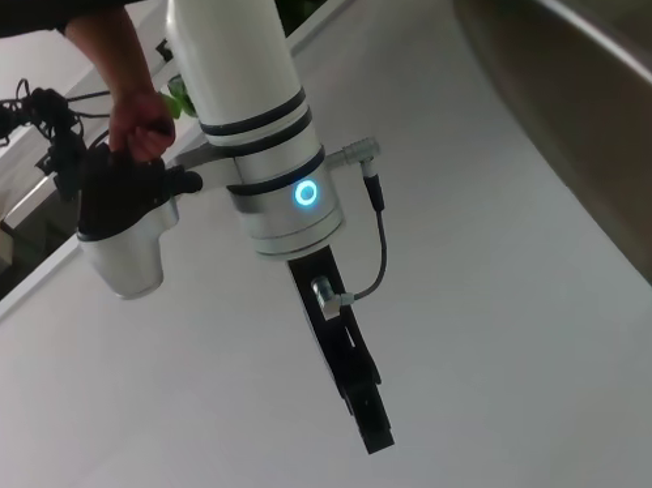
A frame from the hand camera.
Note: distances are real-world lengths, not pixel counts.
- the point at (x=256, y=388) / the point at (x=404, y=426) distance: 165 mm.
- distance from camera to the point at (x=43, y=419): 886 mm.
- depth difference (the point at (x=409, y=81) farther than the point at (x=549, y=319)): 214 mm.
- farther from viewpoint the point at (x=404, y=426) vs the point at (x=433, y=125): The point at (x=433, y=125).
